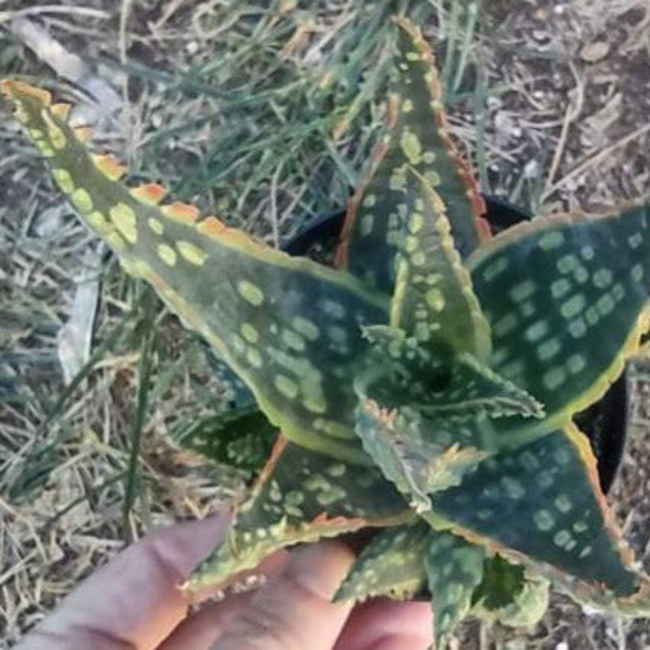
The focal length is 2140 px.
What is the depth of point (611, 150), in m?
0.673
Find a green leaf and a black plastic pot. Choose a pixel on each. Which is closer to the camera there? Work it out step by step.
Green leaf: at (597, 283), depth ≈ 48.1 cm
Black plastic pot: at (591, 420), depth ≈ 59.6 cm
Comparison: 48.1 < 59.6
Closer to the camera: green leaf
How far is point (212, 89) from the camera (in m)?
0.683
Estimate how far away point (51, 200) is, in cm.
69.4
